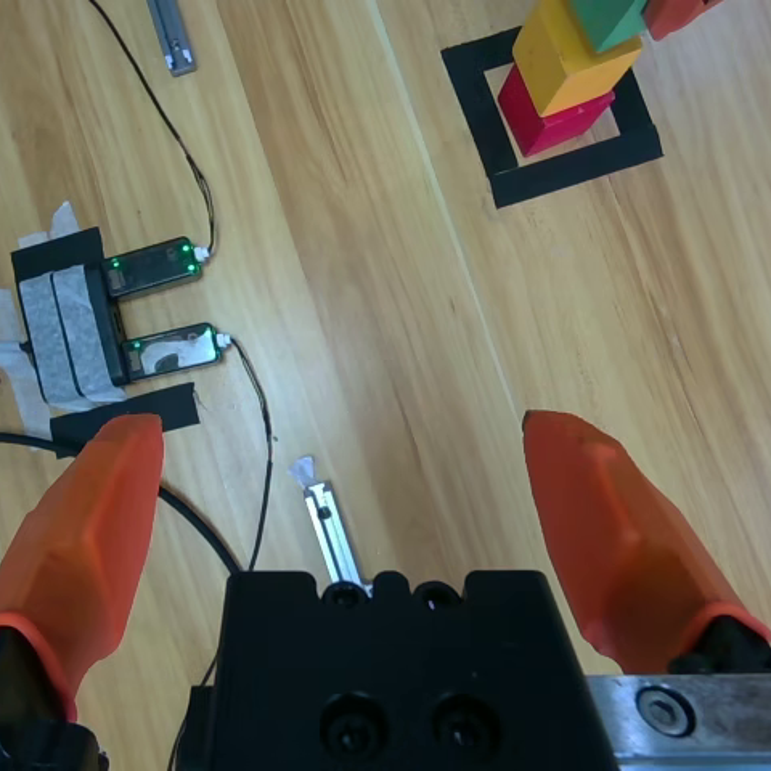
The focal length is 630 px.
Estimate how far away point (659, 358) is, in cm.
36.1
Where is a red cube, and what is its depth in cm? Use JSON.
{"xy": [535, 132], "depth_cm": 34.5}
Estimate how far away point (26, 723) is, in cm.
7.9
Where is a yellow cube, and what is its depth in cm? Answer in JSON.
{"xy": [564, 73], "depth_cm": 28.9}
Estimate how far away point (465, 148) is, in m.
0.37
